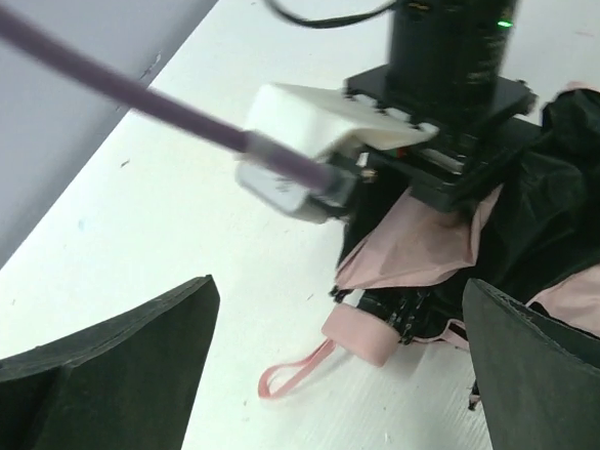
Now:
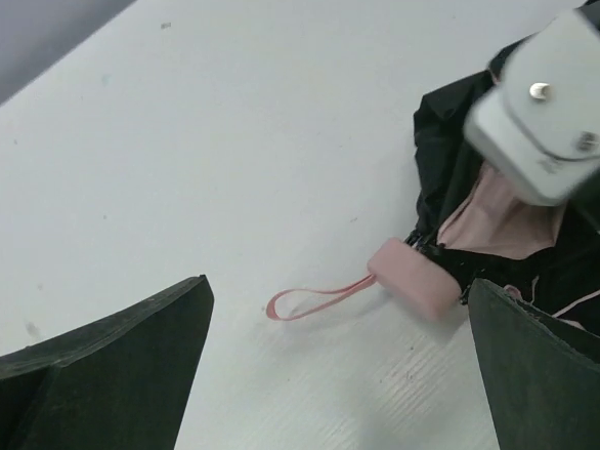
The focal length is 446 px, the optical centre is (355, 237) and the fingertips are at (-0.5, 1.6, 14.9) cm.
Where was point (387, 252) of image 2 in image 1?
[334, 317]
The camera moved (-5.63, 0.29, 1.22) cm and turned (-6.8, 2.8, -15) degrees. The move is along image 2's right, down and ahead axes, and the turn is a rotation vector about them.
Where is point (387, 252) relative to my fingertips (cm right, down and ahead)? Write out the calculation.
In image 1: (334, 317)
Lens distortion: small
With the camera's turn undone = (334, 317) rotated by (6.8, -2.8, 15) degrees = (300, 253)
Shift in x = 300 - 387 = -87 px
Pixels from centre = 300 - 355 = -55 px
Depth = (focal length × move right - pixels from centre × move ahead) / shift = (446 × (-5.63) - (-55) × 1.22) / (-87) = (-2510.98 - (-67.1)) / (-87) = -2443.88 / (-87) = 28.1 cm
Right of the camera = (x - centre x) × depth / focal length = (387 - 355) × 28.1 / 446 = 2.0 cm
Down from the camera = (y - centre y) × depth / focal length = (252 - 237) × 28.1 / 446 = 0.9 cm
Offset = (right, down, depth) - fingertips = (2.0, 0.9, 28.1) - (-0.5, 1.6, 14.9) = (2.5, -0.7, 13.2) cm
Would the fingertips close on that exact spot? no
